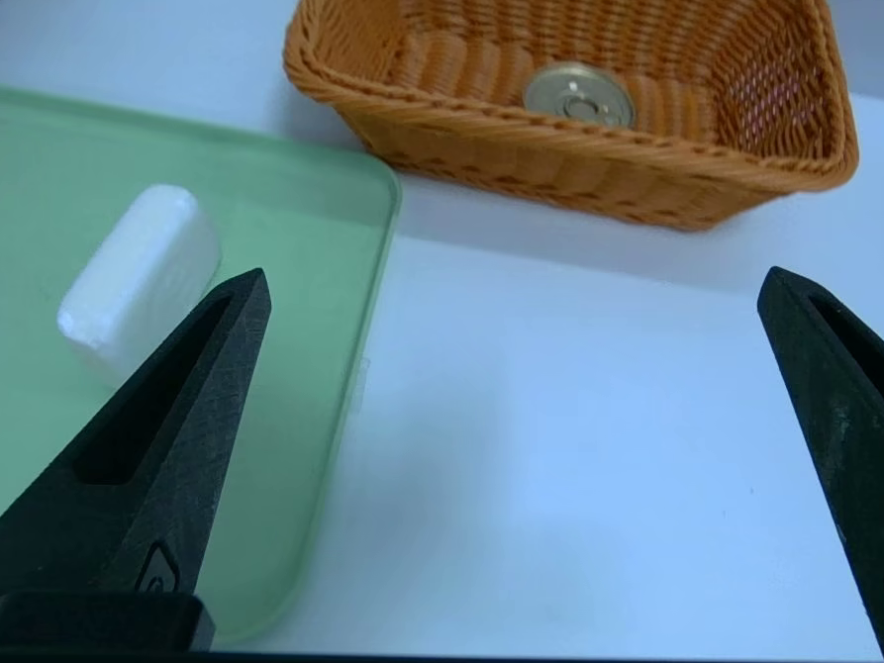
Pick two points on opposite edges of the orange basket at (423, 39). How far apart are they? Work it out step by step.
Actual size ~ 28.0 cm
Opposite edges: (306, 93), (846, 93)
Size in pixels = 846 - 306 = 540 px
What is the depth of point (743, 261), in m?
0.39
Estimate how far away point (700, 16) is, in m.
0.42
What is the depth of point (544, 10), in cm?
43.5
